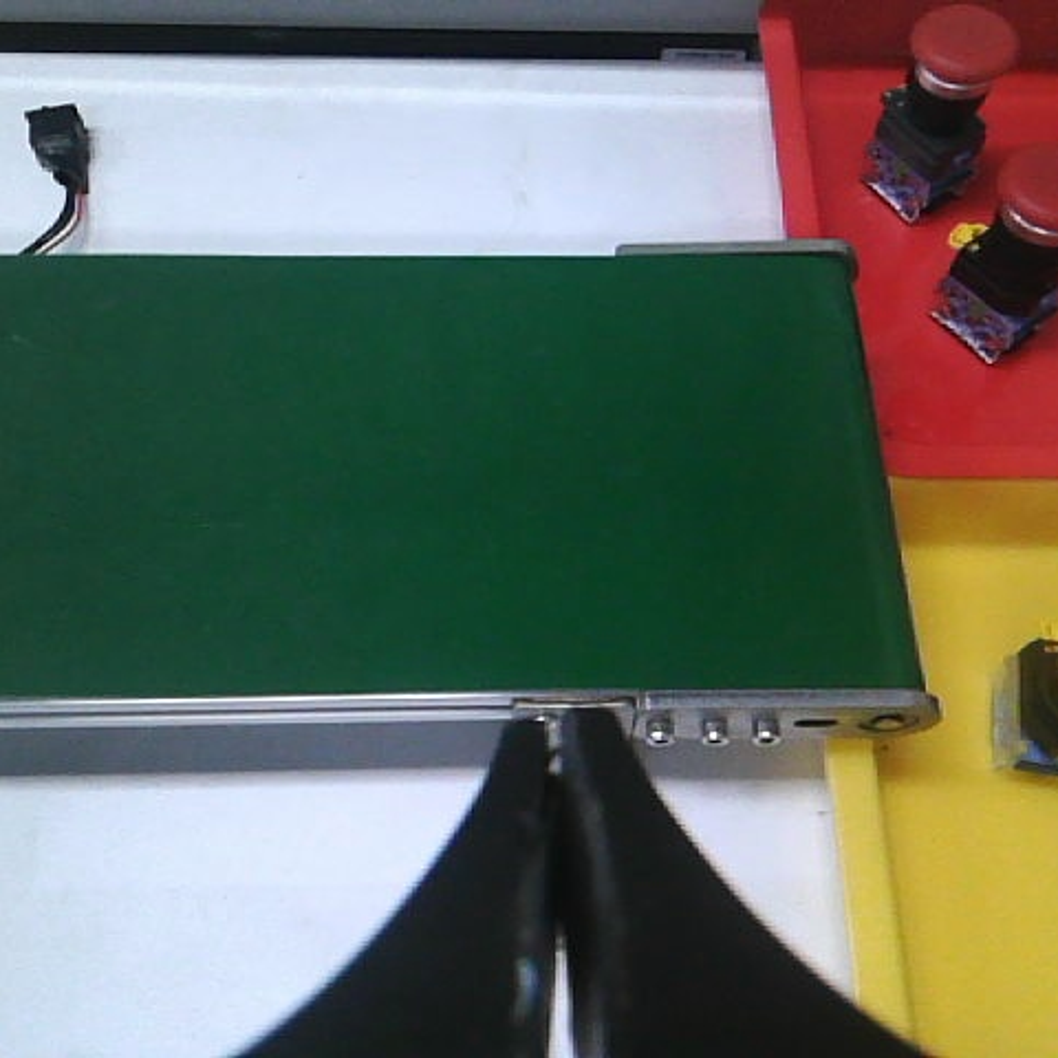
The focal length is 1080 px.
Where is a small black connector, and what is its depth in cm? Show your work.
Location: (60, 142)
Opposite edges: (54, 107), (67, 188)
Size in the image = √((67 - 54)² + (188 - 107)²) = 82 px
True size ≈ 3.5 cm
Depth = focal length × true size / size in the image = 1080 × 3.5 / 82 = 46.1 cm
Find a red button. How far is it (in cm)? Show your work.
Location: (962, 42)
Opposite edges: (911, 45), (1017, 45)
Size in the image = 1017 - 911 = 106 px
True size ≈ 3.6 cm
Depth = focal length × true size / size in the image = 1080 × 3.6 / 106 = 36.7 cm
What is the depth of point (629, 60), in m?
0.501
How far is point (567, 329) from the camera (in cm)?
34.0
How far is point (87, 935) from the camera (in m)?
0.323
